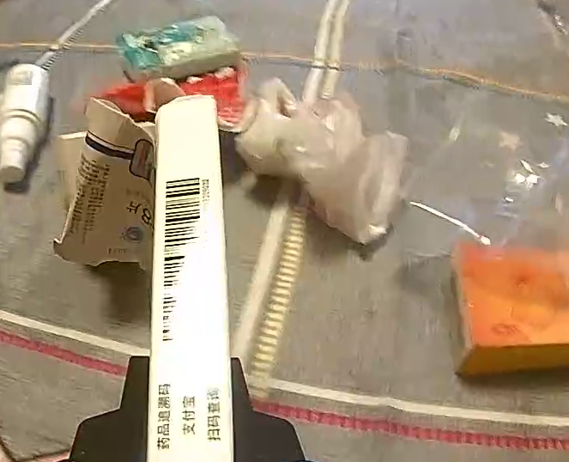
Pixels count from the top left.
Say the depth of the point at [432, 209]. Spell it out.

twenty-five centimetres

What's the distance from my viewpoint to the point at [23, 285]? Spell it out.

twenty-one centimetres

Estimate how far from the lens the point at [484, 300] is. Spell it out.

nineteen centimetres

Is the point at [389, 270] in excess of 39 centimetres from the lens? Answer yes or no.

no

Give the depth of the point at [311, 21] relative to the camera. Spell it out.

forty centimetres

